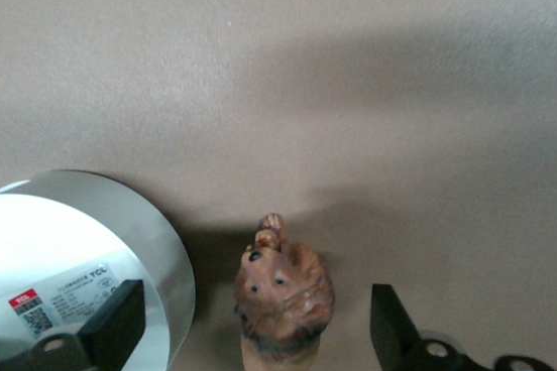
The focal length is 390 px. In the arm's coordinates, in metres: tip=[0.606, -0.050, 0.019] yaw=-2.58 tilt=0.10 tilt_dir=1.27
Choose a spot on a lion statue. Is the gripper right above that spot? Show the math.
Lion statue: pixel (283, 300)
Where the gripper would land: (258, 307)
Gap right in the picture ≈ 0.015 m
Gap up in the picture ≈ 0.027 m
Picture right, in the arm's axes = (cos(yaw), sin(yaw)) = (cos(-2.58), sin(-2.58)) = (-0.846, -0.533)
Picture up, in the arm's axes = (-sin(yaw), cos(yaw)) = (0.533, -0.846)
Move = gap right · picture right + gap up · picture up = 0.015 · (-0.846, -0.533) + 0.027 · (0.533, -0.846) = (0.002, -0.031) m
New position = tip + move = (0.606, -0.050) + (0.002, -0.031) = (0.608, -0.081) m
Distance to move = √(0.002² + (-0.031)²) = 0.031 m
Lined up (within 0.02 m)? 0.031 ≥ 0.02, so no
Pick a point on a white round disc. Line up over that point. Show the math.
White round disc: pixel (109, 246)
Where the gripper would land: (258, 307)
Gap right in the picture ≈ -0.057 m
Gap up in the picture ≈ 0.030 m
Picture right, in the arm's axes = (cos(yaw), sin(yaw)) = (cos(-2.58), sin(-2.58)) = (-0.846, -0.533)
Picture up, in the arm's axes = (-sin(yaw), cos(yaw)) = (0.533, -0.846)
Move = gap right · picture right + gap up · picture up = -0.057 · (-0.846, -0.533) + 0.030 · (0.533, -0.846) = (0.064, 0.005) m
New position = tip + move = (0.606, -0.050) + (0.064, 0.005) = (0.670, -0.045) m
Distance to move = √(0.064² + 0.005²) = 0.064 m
Lined up before the move (within 0.02 m)? 0.064 ≥ 0.02, so no
